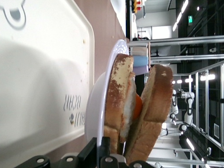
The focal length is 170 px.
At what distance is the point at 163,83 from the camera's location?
0.175 m

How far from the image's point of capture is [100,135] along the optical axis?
5.77 inches

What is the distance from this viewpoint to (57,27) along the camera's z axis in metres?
0.294

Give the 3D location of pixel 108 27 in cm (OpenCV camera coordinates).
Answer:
(-1.4, -23.6, 71.5)

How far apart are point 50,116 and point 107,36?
488 mm

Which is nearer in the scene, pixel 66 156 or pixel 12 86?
pixel 66 156

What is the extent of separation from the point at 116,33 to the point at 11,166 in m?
0.829

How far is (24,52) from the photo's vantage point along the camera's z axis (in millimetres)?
212

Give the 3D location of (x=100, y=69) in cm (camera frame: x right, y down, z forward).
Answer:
(-3.9, -4.8, 57.6)

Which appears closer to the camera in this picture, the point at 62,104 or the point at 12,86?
the point at 12,86

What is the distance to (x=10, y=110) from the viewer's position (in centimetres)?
18.5

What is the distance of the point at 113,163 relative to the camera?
0.113m

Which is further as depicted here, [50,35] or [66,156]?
[50,35]

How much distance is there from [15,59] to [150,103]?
0.158m

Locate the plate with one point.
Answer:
[99, 99]

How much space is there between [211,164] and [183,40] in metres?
1.421

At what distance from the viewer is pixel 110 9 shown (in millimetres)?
767

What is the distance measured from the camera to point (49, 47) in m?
0.267
